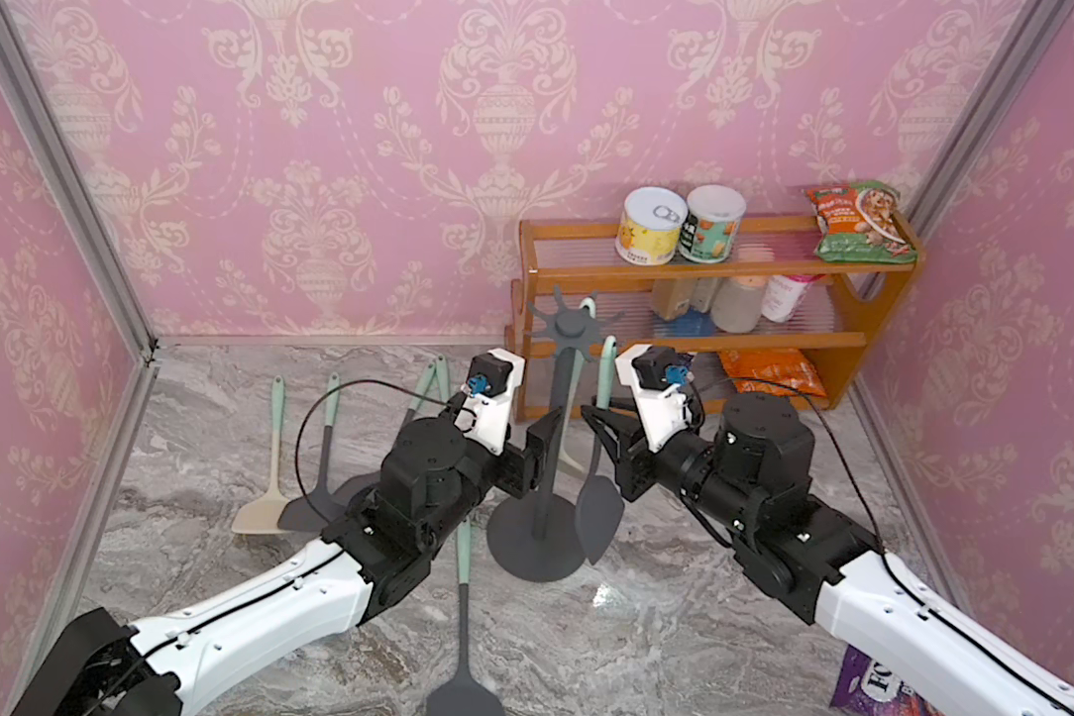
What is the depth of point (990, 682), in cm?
46.1
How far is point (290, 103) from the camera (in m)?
0.941
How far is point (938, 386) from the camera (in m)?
1.049
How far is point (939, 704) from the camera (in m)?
0.489
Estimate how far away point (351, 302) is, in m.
1.199
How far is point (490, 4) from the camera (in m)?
0.848
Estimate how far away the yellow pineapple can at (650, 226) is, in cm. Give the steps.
True size ≈ 9.8 cm
Opposite edges: (650, 185), (650, 266)
Size in pixels = 266 - 185 = 81 px
Focal length ≈ 740 px
Distance = focal length * true size / size in pixels = 740 * 9.8 / 81 = 89.5 cm
